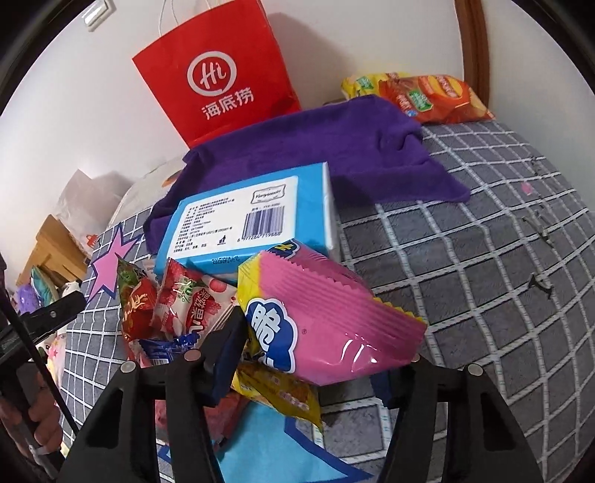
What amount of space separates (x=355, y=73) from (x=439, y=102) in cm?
22.8

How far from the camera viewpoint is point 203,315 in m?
0.161

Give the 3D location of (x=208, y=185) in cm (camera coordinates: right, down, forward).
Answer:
(-14.4, -10.5, 32.3)

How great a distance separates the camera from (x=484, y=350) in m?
0.109

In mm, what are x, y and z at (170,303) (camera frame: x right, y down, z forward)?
(-101, 39, 152)

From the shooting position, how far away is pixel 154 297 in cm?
17.5

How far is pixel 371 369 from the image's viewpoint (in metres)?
0.063

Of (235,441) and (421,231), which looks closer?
(235,441)

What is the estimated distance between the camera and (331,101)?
0.427m

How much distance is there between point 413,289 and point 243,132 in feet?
1.164

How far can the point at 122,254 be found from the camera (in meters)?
0.304

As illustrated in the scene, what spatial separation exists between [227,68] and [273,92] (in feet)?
0.294

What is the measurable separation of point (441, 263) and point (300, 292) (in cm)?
13.3

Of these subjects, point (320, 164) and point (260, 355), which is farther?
point (320, 164)

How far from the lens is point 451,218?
17.9cm

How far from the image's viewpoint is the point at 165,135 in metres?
0.436

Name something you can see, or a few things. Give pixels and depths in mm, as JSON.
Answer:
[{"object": "blue box", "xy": [257, 216], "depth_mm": 160}, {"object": "yellow packet", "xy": [283, 390], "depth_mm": 101}, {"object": "blue star", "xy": [268, 446], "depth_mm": 114}, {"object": "red paper bag", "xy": [219, 71], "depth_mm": 262}, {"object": "pink packet", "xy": [327, 323], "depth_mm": 74}, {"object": "purple towel", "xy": [320, 152], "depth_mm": 286}]
